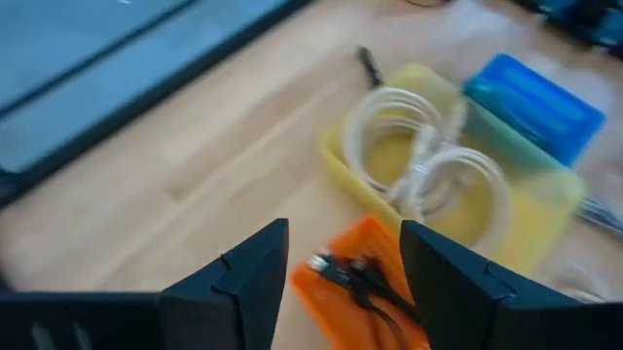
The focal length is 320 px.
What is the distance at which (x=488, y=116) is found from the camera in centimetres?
38.9

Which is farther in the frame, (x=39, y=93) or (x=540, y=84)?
(x=39, y=93)

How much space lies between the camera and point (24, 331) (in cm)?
3.7

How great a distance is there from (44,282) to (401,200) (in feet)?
1.356

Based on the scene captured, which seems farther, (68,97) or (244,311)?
(68,97)

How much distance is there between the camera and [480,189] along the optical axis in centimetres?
40.9

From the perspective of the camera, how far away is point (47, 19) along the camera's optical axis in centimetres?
169.0

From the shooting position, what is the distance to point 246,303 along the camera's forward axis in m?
0.063

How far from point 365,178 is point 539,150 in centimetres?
21.0

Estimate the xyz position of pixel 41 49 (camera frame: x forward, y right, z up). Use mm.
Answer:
(1603, -1404, 664)

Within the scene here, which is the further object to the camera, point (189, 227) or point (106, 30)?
point (106, 30)

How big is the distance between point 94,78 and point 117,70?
105 mm

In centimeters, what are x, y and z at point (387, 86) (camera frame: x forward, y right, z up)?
(40.1, 9.4, 11.7)

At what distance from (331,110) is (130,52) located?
60.41 inches

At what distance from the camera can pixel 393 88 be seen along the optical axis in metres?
0.393

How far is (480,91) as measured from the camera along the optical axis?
385 mm

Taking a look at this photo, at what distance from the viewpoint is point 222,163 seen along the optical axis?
1.382 ft

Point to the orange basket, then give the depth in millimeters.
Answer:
(365, 281), 347 millimeters
